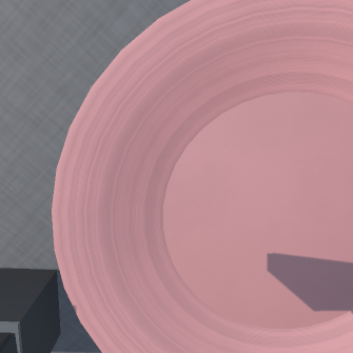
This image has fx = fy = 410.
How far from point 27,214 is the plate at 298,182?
About 5.2 inches.

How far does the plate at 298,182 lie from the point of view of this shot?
About 7.5 inches.

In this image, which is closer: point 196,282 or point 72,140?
Point 72,140.

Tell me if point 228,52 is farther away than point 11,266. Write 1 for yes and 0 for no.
0

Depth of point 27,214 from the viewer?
About 8.2 inches.

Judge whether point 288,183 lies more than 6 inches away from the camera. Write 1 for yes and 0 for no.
1

